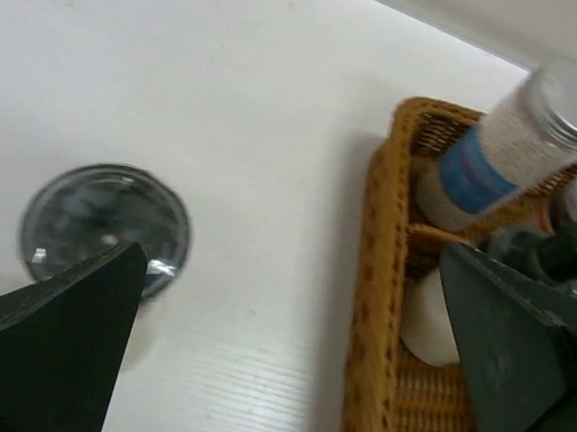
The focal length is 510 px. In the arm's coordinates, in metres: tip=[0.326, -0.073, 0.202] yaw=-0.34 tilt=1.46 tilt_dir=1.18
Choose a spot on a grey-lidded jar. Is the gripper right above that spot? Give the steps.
Grey-lidded jar: at (560, 112)
Where the gripper would land: (184, 387)
Offset right in the picture ≈ 0.169 m
Offset up in the picture ≈ 0.129 m
Picture right, in the arm's axes = (cos(yaw), sin(yaw)) = (cos(-0.34), sin(-0.34)) = (0.943, -0.333)
Picture up, in the arm's axes = (-sin(yaw), cos(yaw)) = (0.333, 0.943)
Move = offset right × picture right + offset up × picture up = 0.169 × (0.943, -0.333) + 0.129 × (0.333, 0.943) = (0.202, 0.065) m
Goal = tip + move = (0.326, -0.073) + (0.202, 0.065) = (0.528, -0.008) m
Distance to move = √(0.202² + 0.065²) = 0.212 m
Lined up (within 0.02 m)? 0.212 ≥ 0.02, so no
